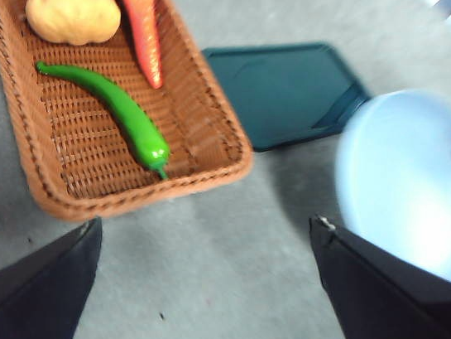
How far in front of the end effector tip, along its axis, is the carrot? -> 32 cm
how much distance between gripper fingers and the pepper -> 25 cm
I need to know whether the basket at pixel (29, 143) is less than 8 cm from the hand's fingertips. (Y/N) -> N
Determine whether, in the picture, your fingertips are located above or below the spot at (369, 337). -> Above
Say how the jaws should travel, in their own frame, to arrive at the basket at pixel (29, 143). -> Left by 13 cm; down by 2 cm; forward by 15 cm
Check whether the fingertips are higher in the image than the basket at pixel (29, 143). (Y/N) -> N
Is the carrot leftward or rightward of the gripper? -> Left
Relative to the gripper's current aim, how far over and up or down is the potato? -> Left by 13 cm; up by 7 cm
